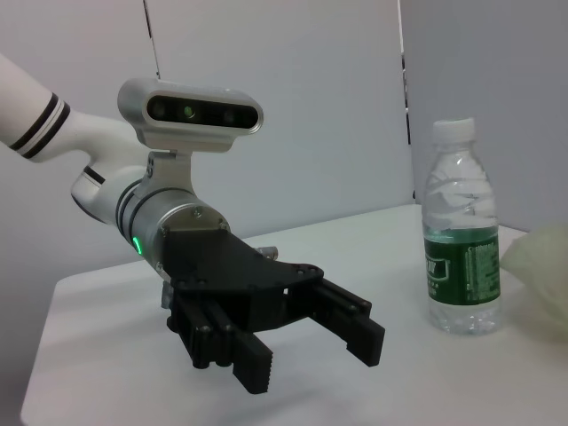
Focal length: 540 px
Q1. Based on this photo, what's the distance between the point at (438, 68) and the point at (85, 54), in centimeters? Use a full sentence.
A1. The point at (85, 54) lies at a distance from the point at (438, 68) of about 51.5cm.

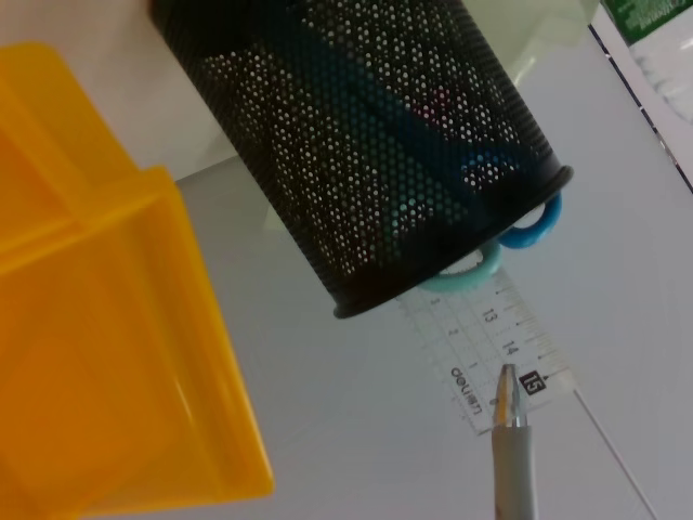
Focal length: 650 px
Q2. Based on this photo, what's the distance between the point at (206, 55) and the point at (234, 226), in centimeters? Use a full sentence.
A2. The point at (234, 226) lies at a distance from the point at (206, 55) of about 24.8cm.

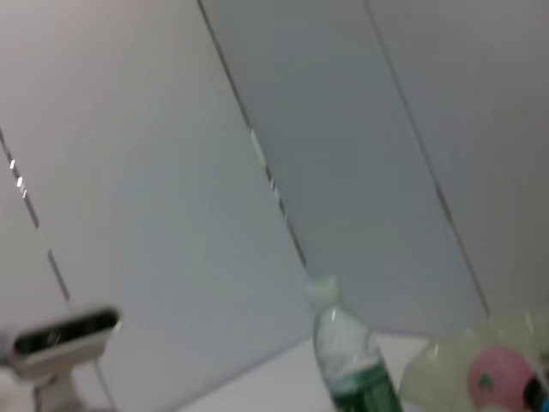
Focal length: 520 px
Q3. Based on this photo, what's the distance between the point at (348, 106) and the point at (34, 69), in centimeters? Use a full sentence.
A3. The point at (34, 69) lies at a distance from the point at (348, 106) of about 50.5cm.

